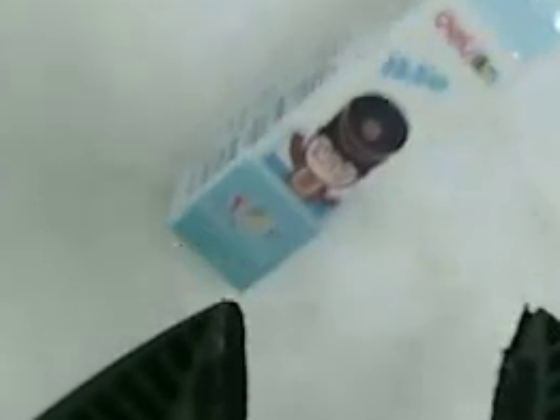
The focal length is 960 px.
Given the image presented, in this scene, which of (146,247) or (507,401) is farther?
(146,247)

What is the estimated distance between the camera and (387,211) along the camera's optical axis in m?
0.17

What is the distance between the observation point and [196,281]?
17.8 cm

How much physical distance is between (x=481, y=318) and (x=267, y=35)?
0.211ft

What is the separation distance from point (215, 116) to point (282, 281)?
3.3cm

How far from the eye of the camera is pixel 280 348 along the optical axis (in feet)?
0.60

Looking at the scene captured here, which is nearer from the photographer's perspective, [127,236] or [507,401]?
[507,401]

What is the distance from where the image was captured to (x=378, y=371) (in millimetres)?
182

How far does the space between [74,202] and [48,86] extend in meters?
0.02

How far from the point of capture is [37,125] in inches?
6.64

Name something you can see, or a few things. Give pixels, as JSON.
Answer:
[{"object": "small light-blue box", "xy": [361, 129]}]

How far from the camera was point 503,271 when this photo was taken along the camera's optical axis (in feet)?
0.56

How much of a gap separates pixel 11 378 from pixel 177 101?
0.07m

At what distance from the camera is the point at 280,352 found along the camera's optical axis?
182 mm

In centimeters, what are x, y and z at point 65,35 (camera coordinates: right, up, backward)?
(-3.5, 2.9, -16.2)

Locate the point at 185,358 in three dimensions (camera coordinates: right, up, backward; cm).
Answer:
(-1.2, -1.9, -12.6)

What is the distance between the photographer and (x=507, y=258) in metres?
0.17
